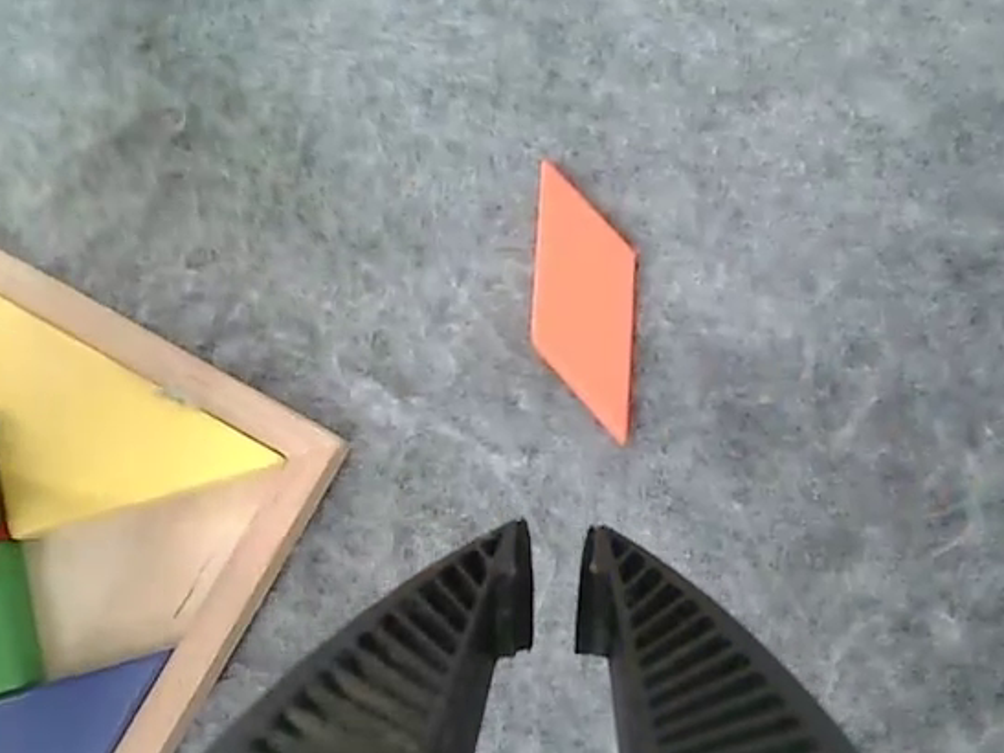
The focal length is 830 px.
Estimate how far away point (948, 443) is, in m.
0.207
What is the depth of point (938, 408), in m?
0.209
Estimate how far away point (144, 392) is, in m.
0.206
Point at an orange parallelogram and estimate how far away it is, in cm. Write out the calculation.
Position in the image: (584, 325)
Endpoints: (530, 299), (635, 304)
Size in the image = sqrt((635 - 530)**2 + (304 - 299)**2) = 105 px
Physical size ~ 2.6 cm
Distance = focal length * physical size / size in the image = 830 * 2.6 / 105 = 20.6 cm
